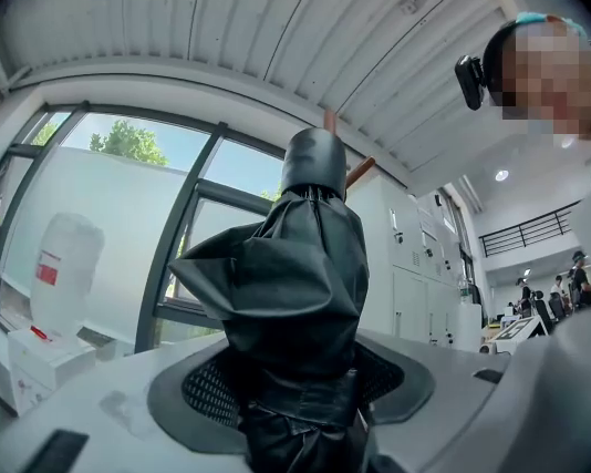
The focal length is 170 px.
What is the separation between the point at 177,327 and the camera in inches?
31.33

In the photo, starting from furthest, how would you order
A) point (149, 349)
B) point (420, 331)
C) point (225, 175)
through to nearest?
point (225, 175) > point (149, 349) > point (420, 331)

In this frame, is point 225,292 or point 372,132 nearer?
point 225,292

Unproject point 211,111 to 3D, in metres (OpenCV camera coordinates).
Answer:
(-0.698, -1.083, 1.165)

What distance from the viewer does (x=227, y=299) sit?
0.071m

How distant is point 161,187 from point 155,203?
127 millimetres

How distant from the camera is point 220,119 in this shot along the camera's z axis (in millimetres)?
1243

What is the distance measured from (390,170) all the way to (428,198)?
1200 millimetres

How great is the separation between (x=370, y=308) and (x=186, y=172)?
142.3 cm

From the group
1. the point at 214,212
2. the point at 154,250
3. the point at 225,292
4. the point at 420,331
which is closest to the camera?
the point at 225,292

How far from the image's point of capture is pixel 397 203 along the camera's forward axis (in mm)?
766

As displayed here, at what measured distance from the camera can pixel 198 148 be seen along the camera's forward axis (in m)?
1.189

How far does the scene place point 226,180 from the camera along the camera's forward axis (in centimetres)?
124.1

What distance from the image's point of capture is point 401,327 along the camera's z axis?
52.2 cm

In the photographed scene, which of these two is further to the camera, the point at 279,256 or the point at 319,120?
the point at 319,120

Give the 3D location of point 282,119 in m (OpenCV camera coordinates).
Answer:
(-0.099, -0.979, 1.246)

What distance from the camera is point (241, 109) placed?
1162 millimetres

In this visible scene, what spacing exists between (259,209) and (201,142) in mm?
809

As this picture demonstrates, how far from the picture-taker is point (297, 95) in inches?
50.27

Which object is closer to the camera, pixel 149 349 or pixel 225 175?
pixel 149 349

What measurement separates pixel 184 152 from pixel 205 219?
62.3cm

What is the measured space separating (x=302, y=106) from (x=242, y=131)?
570 millimetres

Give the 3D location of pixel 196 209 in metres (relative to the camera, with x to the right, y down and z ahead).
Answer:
(-0.686, -0.193, 1.058)
